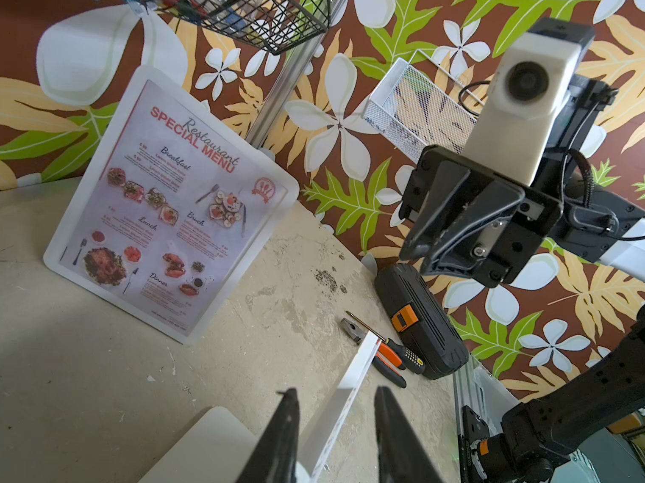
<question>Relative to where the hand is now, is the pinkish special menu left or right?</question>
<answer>Left</answer>
